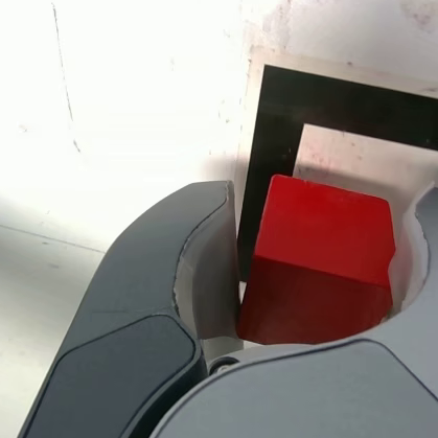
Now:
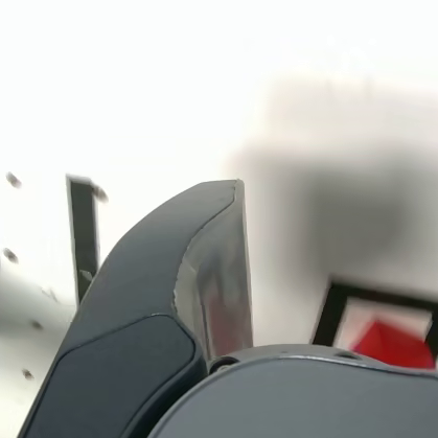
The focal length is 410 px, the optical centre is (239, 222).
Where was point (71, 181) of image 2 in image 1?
out of view
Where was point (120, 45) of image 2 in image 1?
out of view
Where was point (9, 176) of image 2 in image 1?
out of view
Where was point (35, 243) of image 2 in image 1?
out of view
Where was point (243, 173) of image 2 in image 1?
out of view
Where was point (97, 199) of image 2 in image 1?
out of view
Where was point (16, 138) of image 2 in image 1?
out of view
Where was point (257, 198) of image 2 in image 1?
out of view
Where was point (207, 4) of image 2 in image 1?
out of view
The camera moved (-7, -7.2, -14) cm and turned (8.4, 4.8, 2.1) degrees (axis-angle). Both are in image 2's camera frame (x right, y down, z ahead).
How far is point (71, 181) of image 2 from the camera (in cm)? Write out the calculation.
In image 1: out of view, so can't triangulate
Estimated depth ≈ 28.1 cm
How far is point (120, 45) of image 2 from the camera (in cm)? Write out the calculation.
In image 1: out of view, so can't triangulate
Estimated depth ≈ 23.5 cm
